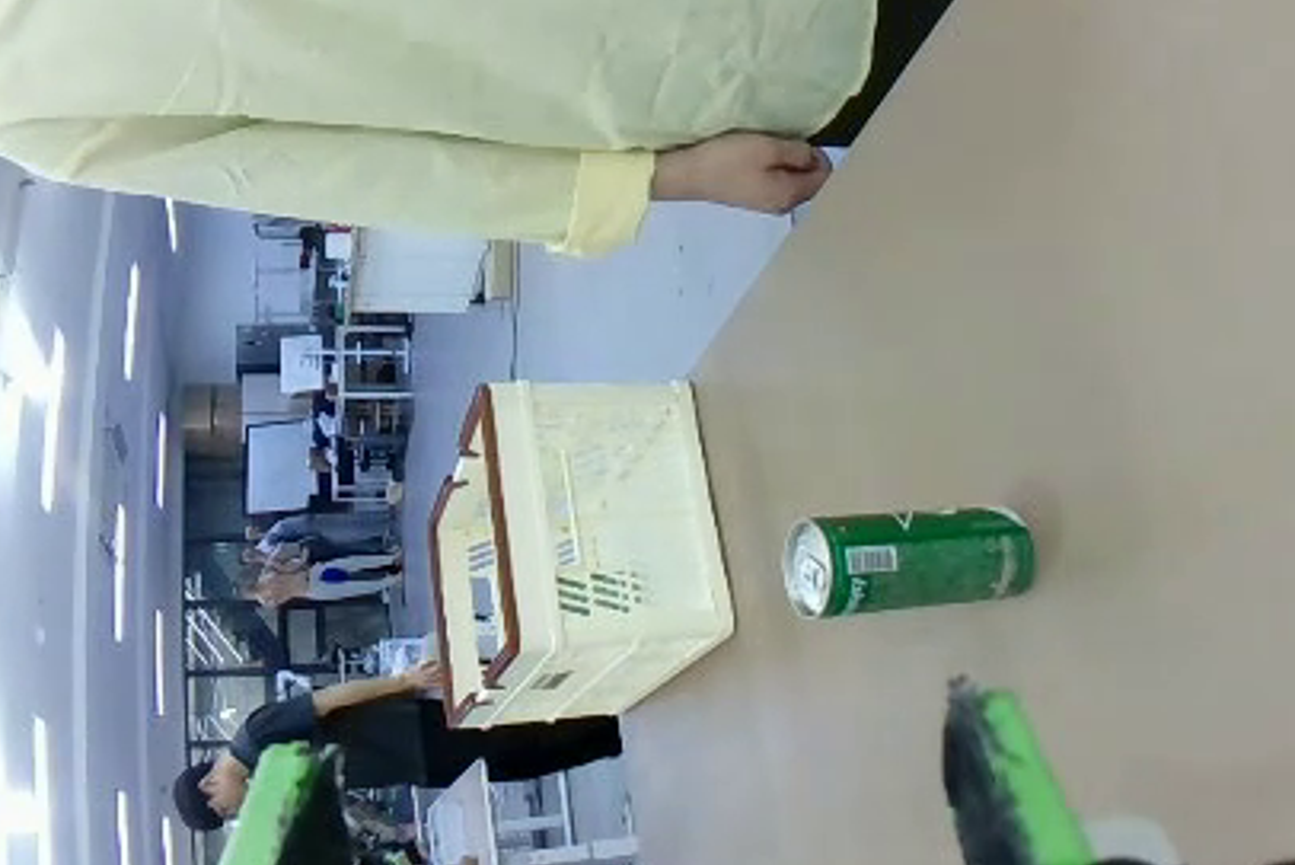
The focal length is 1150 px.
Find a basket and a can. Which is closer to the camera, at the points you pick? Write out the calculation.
Basket: at (578, 541), depth ≈ 98.5 cm
Can: at (904, 563), depth ≈ 57.3 cm
Compare the depths: 57.3 < 98.5
Closer: can
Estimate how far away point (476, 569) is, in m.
1.212
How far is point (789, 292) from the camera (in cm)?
89.1
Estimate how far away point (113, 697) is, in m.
4.798
